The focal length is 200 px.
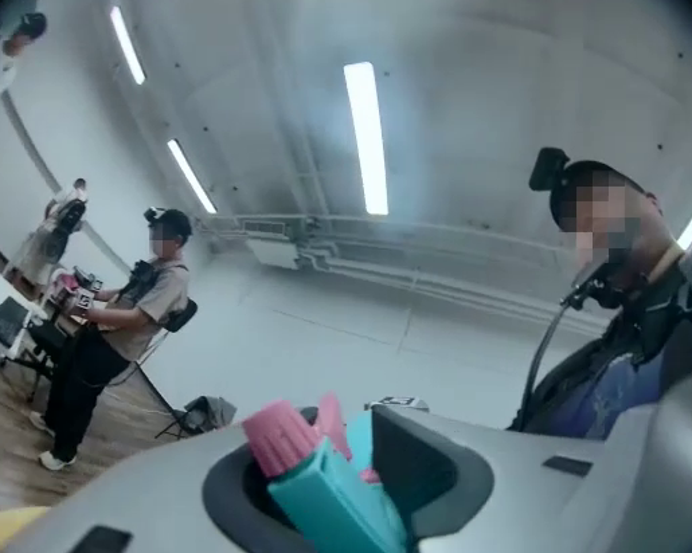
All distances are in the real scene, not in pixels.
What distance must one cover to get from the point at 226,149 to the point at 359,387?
158.80 inches

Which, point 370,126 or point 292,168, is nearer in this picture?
point 370,126

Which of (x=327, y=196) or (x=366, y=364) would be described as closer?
(x=366, y=364)

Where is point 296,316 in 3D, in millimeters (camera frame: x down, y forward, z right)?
(604, 3029, -768)

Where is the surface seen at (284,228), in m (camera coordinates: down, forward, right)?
(-0.713, 2.920, -0.905)

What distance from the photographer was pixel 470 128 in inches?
71.55

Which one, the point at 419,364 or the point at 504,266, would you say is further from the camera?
the point at 504,266

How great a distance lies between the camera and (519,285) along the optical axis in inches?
99.78

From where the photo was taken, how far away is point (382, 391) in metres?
2.12

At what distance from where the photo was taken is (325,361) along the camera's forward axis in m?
2.48

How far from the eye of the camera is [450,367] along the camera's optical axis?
2.15 meters

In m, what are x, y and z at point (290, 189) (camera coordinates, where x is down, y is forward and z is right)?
(-1.383, 3.080, -0.863)

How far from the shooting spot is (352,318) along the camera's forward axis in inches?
111.76

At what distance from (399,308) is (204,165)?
401.8cm

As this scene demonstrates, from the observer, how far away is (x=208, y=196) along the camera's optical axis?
2.83 metres

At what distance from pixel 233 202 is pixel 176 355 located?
9.956 ft

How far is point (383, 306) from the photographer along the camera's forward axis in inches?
113.62

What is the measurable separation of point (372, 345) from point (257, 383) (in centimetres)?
166.1

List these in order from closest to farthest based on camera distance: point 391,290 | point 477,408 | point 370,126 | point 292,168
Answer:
point 370,126 → point 477,408 → point 292,168 → point 391,290

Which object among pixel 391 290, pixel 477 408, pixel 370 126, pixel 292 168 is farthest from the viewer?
pixel 391 290

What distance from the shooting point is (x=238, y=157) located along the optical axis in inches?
112.54

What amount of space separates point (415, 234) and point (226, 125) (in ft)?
10.86

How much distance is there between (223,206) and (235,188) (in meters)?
0.41
